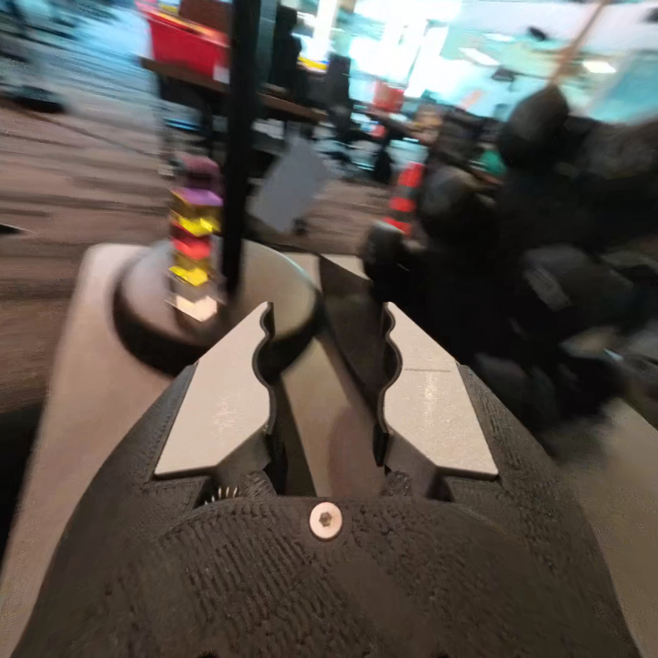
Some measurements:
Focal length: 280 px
* **farther of the spot at 469,527 and the spot at 625,317:** the spot at 625,317
* **farther of the spot at 94,235 and the spot at 201,160:** the spot at 94,235
* **farther of the spot at 293,438 and the spot at 619,518:** the spot at 619,518
* **viewer distance to the spot at 305,25:** 391 cm
